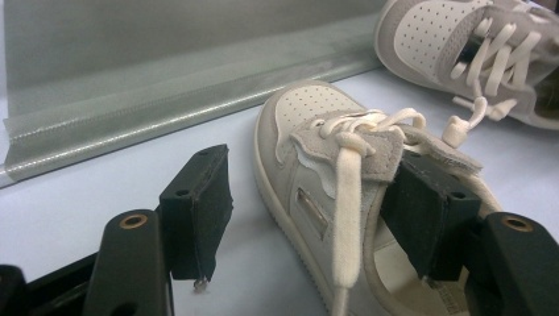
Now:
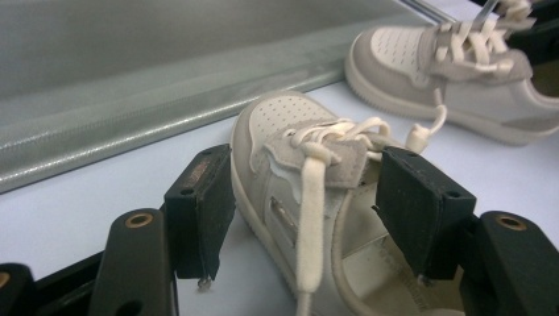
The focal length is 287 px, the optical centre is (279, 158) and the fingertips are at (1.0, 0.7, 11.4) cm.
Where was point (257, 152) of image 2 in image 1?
[284, 142]
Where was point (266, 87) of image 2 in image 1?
[292, 77]
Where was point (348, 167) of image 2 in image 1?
[383, 159]
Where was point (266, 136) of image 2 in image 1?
[293, 126]
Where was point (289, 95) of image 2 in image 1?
[315, 85]
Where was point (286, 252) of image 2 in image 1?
[313, 244]
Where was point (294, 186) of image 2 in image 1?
[323, 177]
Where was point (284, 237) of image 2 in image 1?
[311, 229]
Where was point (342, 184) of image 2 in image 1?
[376, 177]
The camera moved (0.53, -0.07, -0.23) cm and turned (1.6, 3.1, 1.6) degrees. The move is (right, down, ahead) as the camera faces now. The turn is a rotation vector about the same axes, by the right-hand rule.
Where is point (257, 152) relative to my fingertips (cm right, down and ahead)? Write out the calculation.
Same point in image 1: (284, 142)
Lens distortion: small
Without the rotation = (284, 142) rotated by (-1.6, -3.1, -1.6) degrees = (268, 150)
Disparity in x = 268 - 257 = 11 px
Pixels from centre = 268 - 279 = -11 px
Depth = (focal length * move right - pixels from centre * move ahead) / disparity = (287 * 0.53 - (-11) * (-0.23)) / 11 = (152.11 - 2.53) / 11 = 149.58 / 11 = 13.6 cm
Right of the camera = (x - centre x) * depth / focal length = (257 - 279) * 13.6 / 287 = -1.0 cm
Down from the camera = (y - centre y) * depth / focal length = (152 - 158) * 13.6 / 287 = -0.3 cm
From the fingertips = (right, down, depth) - fingertips = (-1.0, -0.3, 13.6) - (1.0, 0.7, 11.4) = (-2.0, -1.0, 2.2) cm
Between the fingers? no
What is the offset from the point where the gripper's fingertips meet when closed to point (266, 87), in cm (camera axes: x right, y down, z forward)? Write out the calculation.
Same point in image 1: (292, 77)
Lens distortion: small
Without the rotation = (292, 77) rotated by (-1.6, -3.1, -1.6) degrees = (274, 86)
Disparity in x = 274 - 266 = 8 px, too small to triangulate
Depth ≈ 22.4 cm
Right of the camera = (x - centre x) * depth / focal length = (266 - 279) * 22.4 / 287 = -1.0 cm
Down from the camera = (y - centre y) * depth / focal length = (87 - 158) * 22.4 / 287 = -5.5 cm
From the fingertips = (right, down, depth) - fingertips = (-1.0, -5.5, 22.4) - (1.0, 0.7, 11.4) = (-2.0, -6.2, 11.0) cm
Between the fingers? no
